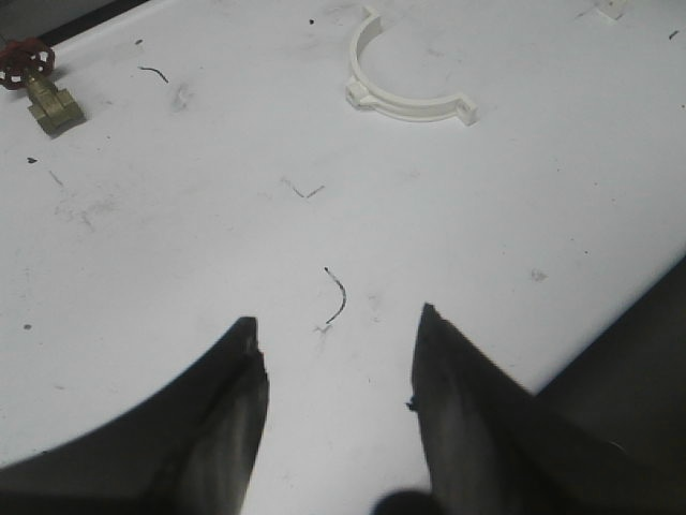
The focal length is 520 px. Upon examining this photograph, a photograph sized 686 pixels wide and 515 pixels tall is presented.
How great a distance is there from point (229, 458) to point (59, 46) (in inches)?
20.21

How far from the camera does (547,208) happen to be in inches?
15.59

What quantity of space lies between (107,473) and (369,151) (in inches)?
14.91

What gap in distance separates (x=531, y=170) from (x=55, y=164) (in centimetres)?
37.8

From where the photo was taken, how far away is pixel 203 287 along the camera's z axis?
1.218ft

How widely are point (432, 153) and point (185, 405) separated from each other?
1.203 ft

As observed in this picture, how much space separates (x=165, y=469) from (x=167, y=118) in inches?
16.63

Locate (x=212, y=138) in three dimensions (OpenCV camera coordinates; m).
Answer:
(-0.108, -0.078, 0.435)

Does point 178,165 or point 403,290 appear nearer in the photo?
point 403,290

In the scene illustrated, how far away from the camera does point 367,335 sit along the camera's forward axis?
35.1cm

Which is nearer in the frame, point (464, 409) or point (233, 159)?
point (464, 409)

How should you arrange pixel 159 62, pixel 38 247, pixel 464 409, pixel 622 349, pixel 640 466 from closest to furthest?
pixel 640 466 < pixel 464 409 < pixel 622 349 < pixel 38 247 < pixel 159 62

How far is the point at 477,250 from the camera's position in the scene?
0.38 m

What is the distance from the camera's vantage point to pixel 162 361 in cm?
34.6

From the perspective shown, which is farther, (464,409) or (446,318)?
(446,318)

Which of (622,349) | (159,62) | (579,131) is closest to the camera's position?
(622,349)

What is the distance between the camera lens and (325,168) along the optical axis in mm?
418

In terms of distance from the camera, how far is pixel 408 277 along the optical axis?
0.37m

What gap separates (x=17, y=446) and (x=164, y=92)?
291mm

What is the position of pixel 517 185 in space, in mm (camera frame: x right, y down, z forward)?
(134, -38, 407)

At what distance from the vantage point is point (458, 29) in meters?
0.49

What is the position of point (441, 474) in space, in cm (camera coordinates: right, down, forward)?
(1.9, 4.6, 10.1)

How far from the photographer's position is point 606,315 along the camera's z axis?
1.161 ft
